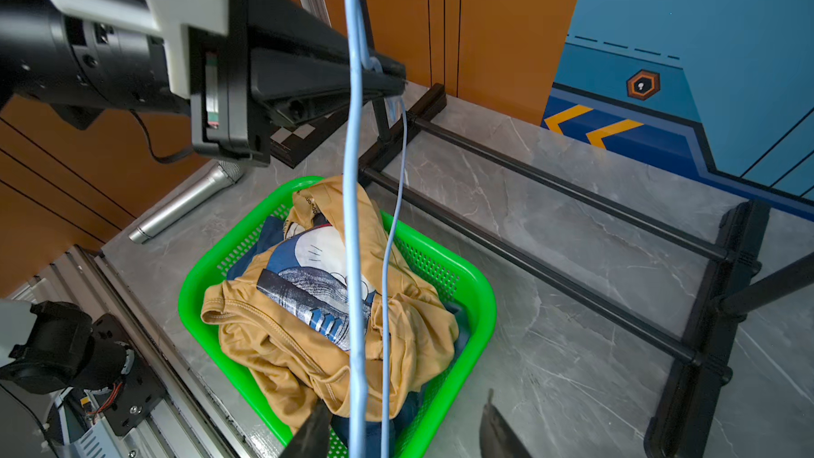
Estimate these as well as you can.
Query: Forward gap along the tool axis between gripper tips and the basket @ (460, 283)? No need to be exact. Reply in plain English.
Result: Close to 10in.
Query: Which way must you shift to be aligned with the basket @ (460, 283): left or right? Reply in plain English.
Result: For the basket @ (460, 283), it's right.
